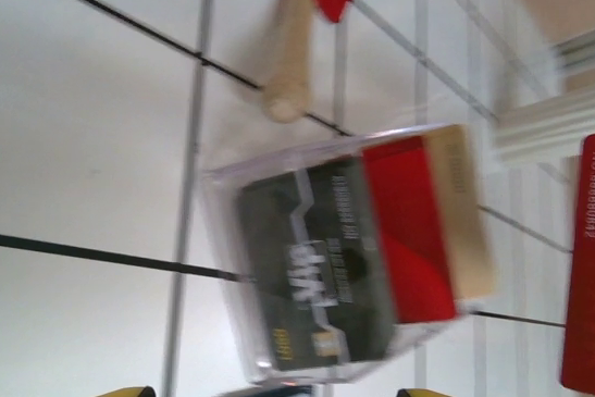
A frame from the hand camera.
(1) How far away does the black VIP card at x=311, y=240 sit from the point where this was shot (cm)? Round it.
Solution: 19 cm.
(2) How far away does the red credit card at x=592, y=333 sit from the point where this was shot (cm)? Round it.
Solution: 14 cm.
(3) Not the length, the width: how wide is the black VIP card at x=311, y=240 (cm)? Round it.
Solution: 6 cm.
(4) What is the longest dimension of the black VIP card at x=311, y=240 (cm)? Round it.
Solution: 9 cm.
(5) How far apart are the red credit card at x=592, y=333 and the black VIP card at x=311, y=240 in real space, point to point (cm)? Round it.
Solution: 10 cm.
